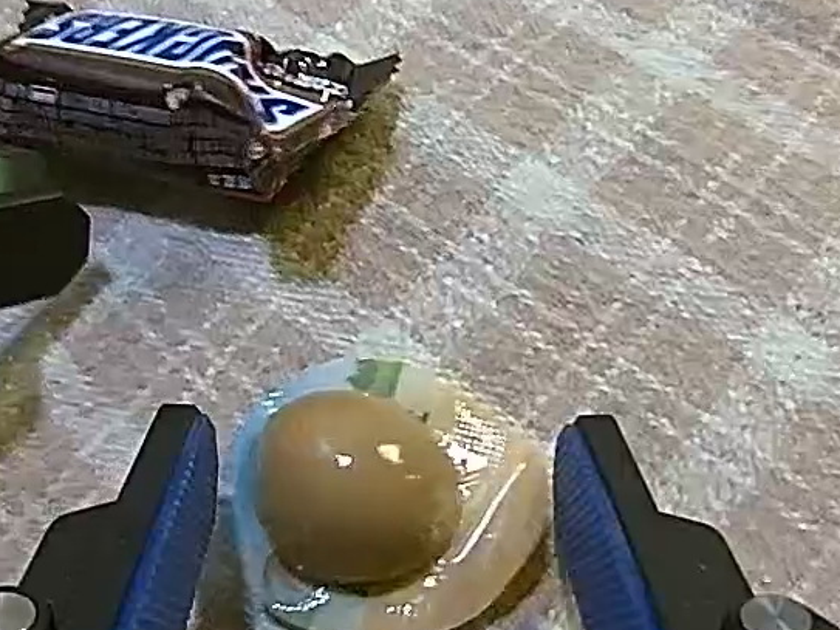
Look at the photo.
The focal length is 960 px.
Estimate the camera's range to the round brown vacuum-packed egg at (x=355, y=485). (in centimetres)
Answer:
Roughly 11.9 cm.
For my lab report, what is the width of the round brown vacuum-packed egg at (x=355, y=485), in centimetres?
Answer:
Roughly 2.7 cm.
